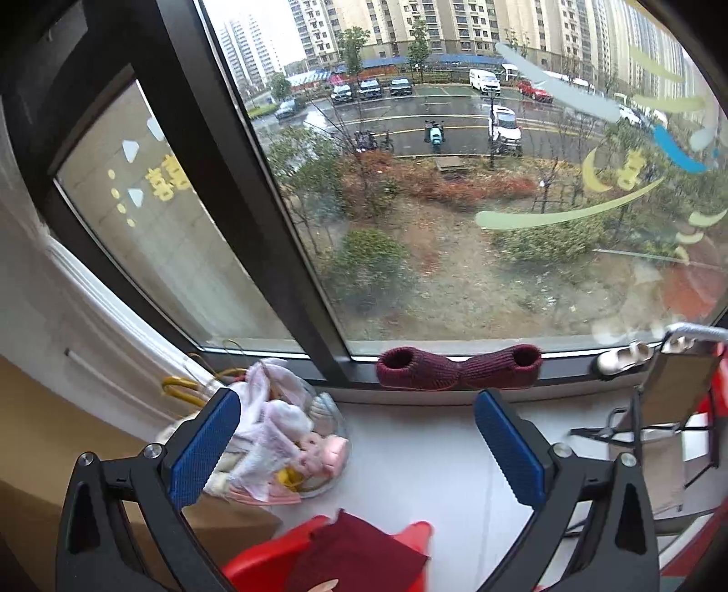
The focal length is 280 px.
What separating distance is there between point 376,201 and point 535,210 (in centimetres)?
30.8

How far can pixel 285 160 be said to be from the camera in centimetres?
42.7

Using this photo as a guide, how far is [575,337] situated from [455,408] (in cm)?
48.7

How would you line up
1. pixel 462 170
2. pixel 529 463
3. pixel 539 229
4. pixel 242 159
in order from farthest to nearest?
pixel 539 229 → pixel 462 170 → pixel 242 159 → pixel 529 463

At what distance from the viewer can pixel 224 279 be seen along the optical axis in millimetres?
744

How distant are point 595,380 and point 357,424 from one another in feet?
2.748

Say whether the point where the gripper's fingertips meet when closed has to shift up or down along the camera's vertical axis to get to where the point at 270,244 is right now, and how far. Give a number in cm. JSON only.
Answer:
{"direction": "up", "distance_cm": 14.5}

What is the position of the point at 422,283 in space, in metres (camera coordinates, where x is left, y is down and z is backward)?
(-0.153, -0.068, -0.658)

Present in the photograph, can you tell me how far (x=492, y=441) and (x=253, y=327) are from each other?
3.125 ft

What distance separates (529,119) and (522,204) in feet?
0.563

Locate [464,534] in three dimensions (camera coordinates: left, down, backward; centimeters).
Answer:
(-32.6, 68.4, -61.2)

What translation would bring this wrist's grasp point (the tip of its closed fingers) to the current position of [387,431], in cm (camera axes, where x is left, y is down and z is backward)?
(-10.1, 36.9, -75.5)

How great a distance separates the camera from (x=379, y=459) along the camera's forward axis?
2.746 feet

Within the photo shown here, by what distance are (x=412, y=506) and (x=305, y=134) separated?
99.1 centimetres

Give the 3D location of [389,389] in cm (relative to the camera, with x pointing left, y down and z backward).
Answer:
(-9.4, 23.2, -81.5)

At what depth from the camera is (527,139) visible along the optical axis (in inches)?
12.68

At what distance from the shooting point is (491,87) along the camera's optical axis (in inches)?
10.56

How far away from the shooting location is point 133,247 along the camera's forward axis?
661 millimetres

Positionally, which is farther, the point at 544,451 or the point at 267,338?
the point at 267,338

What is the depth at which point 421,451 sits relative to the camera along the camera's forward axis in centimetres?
82.2

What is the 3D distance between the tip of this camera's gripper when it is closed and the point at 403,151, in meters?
0.402

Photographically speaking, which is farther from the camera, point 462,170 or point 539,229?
point 539,229

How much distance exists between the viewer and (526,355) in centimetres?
63.5

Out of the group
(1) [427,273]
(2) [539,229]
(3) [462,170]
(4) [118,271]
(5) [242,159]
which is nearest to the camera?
(5) [242,159]

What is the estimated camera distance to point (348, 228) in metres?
0.552

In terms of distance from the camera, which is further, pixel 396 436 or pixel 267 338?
pixel 267 338

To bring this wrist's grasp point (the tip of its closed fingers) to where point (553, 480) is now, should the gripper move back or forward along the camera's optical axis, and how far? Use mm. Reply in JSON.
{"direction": "back", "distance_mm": 75}
